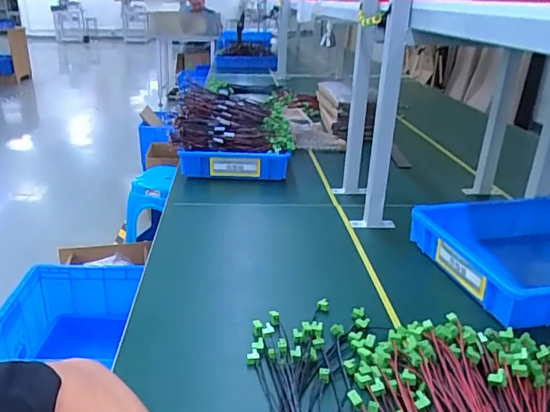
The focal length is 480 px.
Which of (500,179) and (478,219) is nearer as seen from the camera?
(478,219)

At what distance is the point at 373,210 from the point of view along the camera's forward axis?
1030 mm

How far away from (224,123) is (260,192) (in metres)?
0.218

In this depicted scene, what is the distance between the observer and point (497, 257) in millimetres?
996

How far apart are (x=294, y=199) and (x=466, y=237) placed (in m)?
0.367

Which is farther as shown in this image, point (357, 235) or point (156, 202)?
point (156, 202)

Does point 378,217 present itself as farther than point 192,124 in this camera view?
No

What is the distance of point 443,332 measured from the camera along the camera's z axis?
643mm

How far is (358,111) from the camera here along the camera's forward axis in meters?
1.265

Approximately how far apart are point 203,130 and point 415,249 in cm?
58.4

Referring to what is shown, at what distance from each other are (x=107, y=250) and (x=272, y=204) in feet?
2.535

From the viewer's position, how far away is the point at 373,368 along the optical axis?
60.8 cm

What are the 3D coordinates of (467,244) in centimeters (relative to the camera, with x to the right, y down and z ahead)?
(37.8, 7.6, 97.9)

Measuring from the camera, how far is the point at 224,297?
860 mm

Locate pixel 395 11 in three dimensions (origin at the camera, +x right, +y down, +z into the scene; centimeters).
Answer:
(22.8, -37.0, 92.9)

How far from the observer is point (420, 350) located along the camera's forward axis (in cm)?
59.4

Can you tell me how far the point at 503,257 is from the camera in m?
0.995

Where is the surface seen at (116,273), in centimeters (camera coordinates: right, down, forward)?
(-42.7, 18.2, 125.5)

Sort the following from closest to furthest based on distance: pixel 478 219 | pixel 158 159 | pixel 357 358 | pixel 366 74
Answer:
pixel 357 358
pixel 478 219
pixel 366 74
pixel 158 159

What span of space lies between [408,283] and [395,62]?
44.5cm

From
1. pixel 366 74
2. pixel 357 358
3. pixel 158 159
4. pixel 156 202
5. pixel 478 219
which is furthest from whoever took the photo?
pixel 158 159

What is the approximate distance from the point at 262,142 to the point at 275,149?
0.062 metres

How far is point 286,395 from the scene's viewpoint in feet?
1.852
